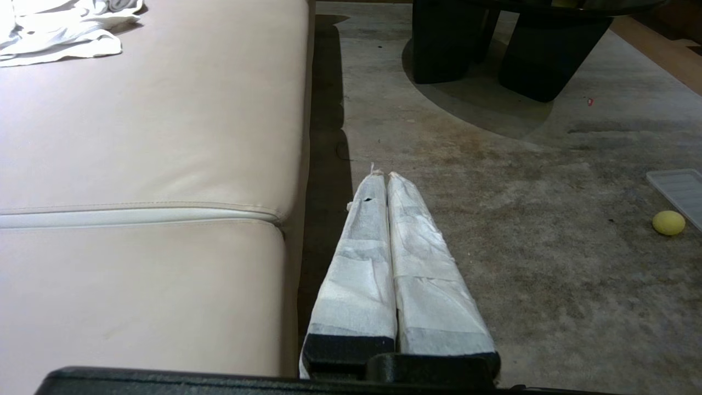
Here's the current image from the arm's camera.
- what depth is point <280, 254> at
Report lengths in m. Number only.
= 0.4
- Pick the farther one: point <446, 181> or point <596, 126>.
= point <596, 126>
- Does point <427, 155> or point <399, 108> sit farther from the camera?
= point <399, 108>
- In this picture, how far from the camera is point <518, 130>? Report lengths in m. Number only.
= 1.3
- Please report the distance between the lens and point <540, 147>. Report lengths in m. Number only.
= 1.2
